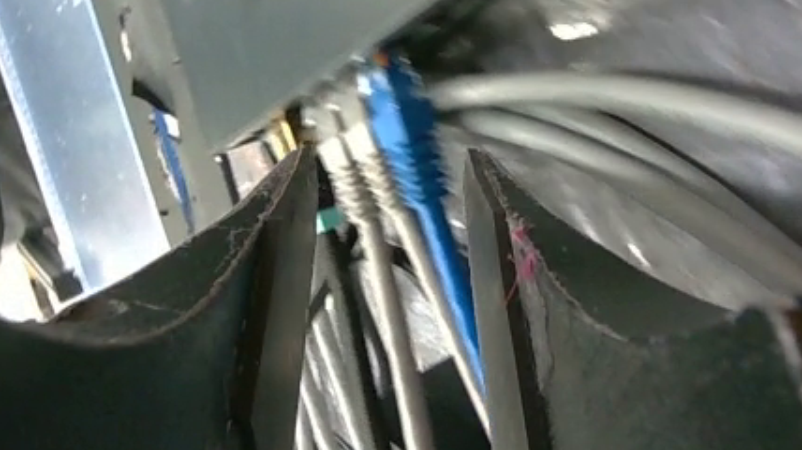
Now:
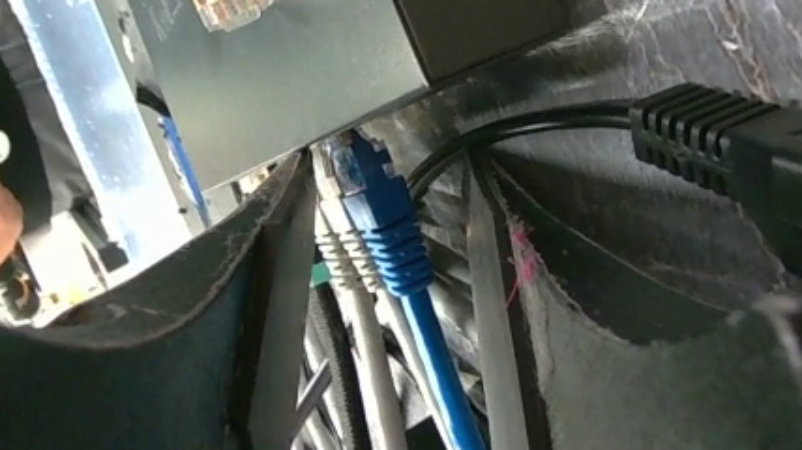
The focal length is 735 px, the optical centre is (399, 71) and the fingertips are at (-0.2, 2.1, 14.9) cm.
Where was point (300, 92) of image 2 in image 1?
[347, 3]
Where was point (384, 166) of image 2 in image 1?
[412, 89]
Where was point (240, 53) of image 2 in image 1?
out of view
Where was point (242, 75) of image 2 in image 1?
[281, 7]
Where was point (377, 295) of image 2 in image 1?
[396, 212]
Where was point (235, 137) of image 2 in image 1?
[262, 75]
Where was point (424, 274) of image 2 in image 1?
[441, 188]
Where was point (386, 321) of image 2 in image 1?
[401, 243]
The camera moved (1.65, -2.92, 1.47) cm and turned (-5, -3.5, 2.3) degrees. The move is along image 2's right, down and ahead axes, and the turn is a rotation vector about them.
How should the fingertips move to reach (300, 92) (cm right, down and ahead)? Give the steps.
In image 1: (347, 3)
Lens distortion: small
With the camera's turn undone = (347, 3) rotated by (5, 3.5, -2.3) degrees = (388, -61)
Parallax in y = -61 - 92 = -153 px
Pixels from centre = -61 - 71 = -132 px
Depth = (focal length × move down - pixels from centre × move ahead) / parallax = (735 × (-2.92) - (-132) × 1.47) / (-153) = (-2146.2 - (-194.04)) / (-153) = -1952.16 / (-153) = 12.8 cm
Right of the camera = (x - centre x) × depth / focal length = (300 - 399) × 12.8 / 735 = -1.7 cm
Down from the camera = (y - centre y) × depth / focal length = (92 - 71) × 12.8 / 735 = 0.4 cm
Offset = (right, down, depth) - fingertips = (-1.7, 0.4, 12.8) - (-0.2, 2.1, 14.9) = (-1.5, -1.7, -2.1) cm
Would closing now pinch that exact spot? no
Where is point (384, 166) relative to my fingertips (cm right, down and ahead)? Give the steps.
In image 1: (412, 89)
Lens distortion: small
With the camera's turn undone = (412, 89) rotated by (5, 3.5, -2.3) degrees = (457, 23)
Parallax in y = 23 - 166 = -143 px
Pixels from centre = 23 - 71 = -48 px
Depth = (focal length × move down - pixels from centre × move ahead) / parallax = (735 × (-2.92) - (-48) × 1.47) / (-143) = (-2146.2 - (-70.56)) / (-143) = -2075.64 / (-143) = 14.5 cm
Right of the camera = (x - centre x) × depth / focal length = (384 - 399) × 14.5 / 735 = -0.3 cm
Down from the camera = (y - centre y) × depth / focal length = (166 - 71) × 14.5 / 735 = 1.9 cm
Offset = (right, down, depth) - fingertips = (-0.3, 1.9, 14.5) - (-0.2, 2.1, 14.9) = (-0.1, -0.2, -0.4) cm
Would closing now pinch that exact spot? yes
